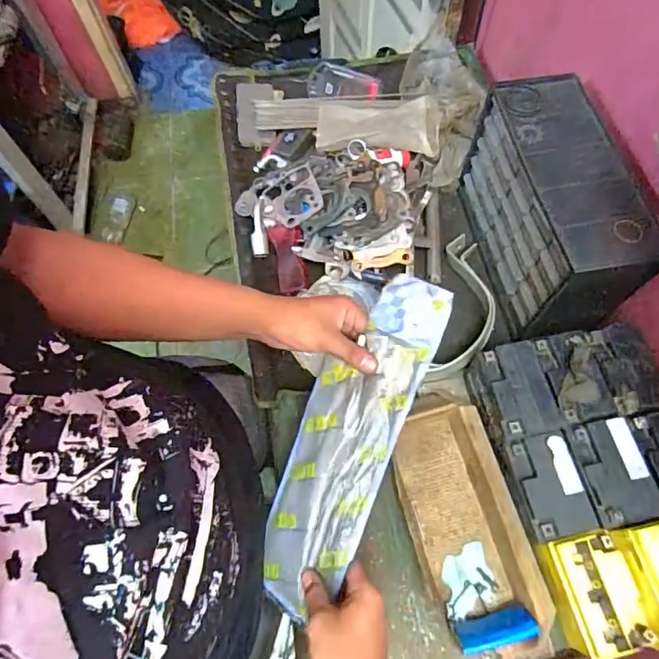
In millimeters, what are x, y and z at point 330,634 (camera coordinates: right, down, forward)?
(1, 258, 420)

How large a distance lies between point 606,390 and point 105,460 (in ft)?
1.77

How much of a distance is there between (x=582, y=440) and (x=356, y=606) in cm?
31.5

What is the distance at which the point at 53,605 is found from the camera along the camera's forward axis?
24.4 cm

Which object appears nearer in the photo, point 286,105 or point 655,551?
point 655,551

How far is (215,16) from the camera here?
6.166 ft

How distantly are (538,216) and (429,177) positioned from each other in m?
0.25

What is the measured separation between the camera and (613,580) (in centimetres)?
51.4

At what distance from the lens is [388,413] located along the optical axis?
49.9 centimetres

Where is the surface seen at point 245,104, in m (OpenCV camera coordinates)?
(-0.149, -0.401, 0.839)

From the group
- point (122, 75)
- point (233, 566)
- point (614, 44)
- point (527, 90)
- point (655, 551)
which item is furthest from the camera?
point (122, 75)

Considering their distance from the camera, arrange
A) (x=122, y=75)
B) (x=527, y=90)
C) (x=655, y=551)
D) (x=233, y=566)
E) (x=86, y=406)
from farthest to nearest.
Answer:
(x=122, y=75)
(x=527, y=90)
(x=655, y=551)
(x=233, y=566)
(x=86, y=406)

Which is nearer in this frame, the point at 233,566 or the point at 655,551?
the point at 233,566

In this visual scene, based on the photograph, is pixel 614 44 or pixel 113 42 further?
pixel 113 42

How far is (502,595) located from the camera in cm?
57.9

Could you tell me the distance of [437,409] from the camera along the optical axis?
61.6 cm

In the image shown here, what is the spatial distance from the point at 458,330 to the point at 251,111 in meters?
0.53

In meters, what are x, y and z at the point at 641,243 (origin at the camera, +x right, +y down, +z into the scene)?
(0.338, -0.094, 0.509)

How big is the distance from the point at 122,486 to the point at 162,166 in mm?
1650

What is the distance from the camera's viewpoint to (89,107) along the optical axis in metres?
1.62

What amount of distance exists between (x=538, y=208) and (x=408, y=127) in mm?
312

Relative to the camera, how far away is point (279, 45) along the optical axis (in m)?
1.93

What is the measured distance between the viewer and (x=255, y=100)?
2.736ft
